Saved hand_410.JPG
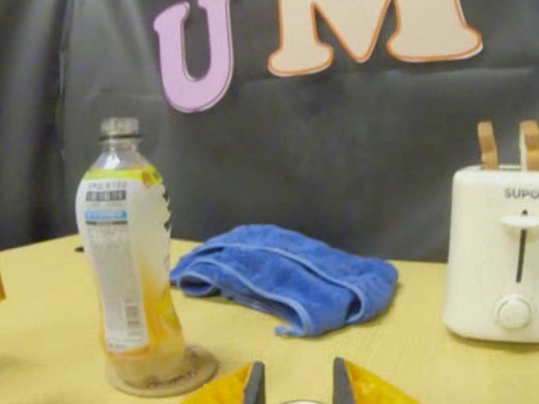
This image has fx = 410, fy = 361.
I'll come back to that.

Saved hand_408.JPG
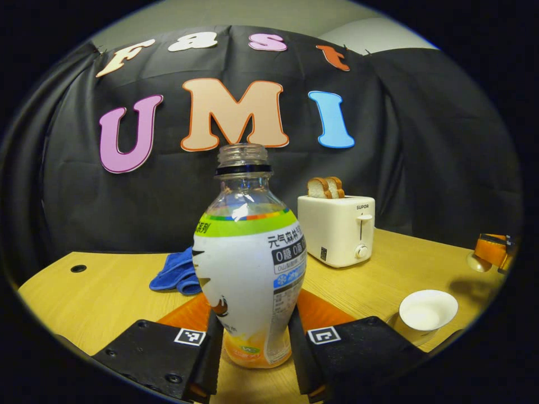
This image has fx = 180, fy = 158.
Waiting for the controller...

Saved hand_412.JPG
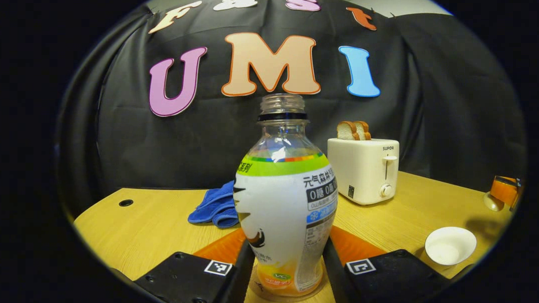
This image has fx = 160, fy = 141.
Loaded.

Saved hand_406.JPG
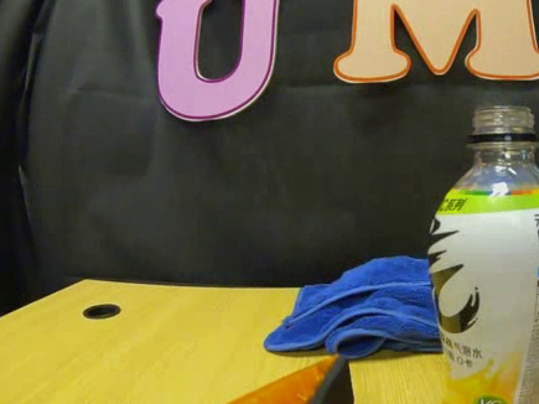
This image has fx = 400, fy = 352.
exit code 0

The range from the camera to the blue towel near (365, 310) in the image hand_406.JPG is 32.6cm.
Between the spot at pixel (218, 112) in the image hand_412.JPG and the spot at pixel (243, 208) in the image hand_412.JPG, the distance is 52.3cm.
